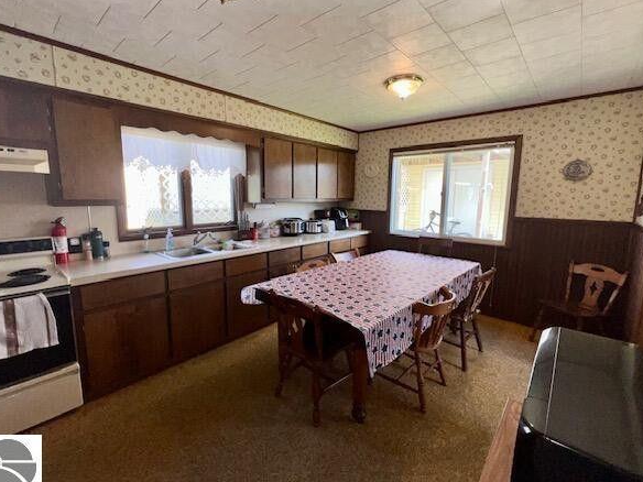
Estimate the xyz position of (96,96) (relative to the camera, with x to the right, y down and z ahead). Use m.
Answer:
(-1.61, -1.04, 2.11)

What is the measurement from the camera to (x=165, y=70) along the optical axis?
7.74 ft

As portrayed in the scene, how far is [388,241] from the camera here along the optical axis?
14.2ft

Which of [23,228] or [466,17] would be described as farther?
[23,228]

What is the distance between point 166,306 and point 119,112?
5.03 feet

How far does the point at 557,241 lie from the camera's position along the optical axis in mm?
3030

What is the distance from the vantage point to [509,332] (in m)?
3.07

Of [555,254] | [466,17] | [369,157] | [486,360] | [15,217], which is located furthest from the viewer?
[369,157]

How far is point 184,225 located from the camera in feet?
9.71

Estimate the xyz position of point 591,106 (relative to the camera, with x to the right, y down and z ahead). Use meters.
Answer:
(2.51, -1.25, 2.72)

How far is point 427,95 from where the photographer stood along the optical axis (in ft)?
9.21

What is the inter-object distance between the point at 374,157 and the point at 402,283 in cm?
265

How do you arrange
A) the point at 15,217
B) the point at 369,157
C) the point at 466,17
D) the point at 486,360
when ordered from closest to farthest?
1. the point at 466,17
2. the point at 15,217
3. the point at 486,360
4. the point at 369,157

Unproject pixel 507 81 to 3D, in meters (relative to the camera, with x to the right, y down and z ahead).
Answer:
(1.57, -1.35, 2.47)

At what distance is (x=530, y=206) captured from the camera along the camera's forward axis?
3151 millimetres

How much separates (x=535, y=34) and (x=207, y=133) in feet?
8.53

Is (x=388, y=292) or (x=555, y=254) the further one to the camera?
(x=555, y=254)

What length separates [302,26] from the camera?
1.70 meters

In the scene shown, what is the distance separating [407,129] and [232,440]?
3831 mm

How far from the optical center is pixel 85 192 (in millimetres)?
2140

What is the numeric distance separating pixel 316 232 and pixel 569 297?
9.44 feet

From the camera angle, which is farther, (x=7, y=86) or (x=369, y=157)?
(x=369, y=157)

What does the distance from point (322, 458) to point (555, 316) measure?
2.86 metres
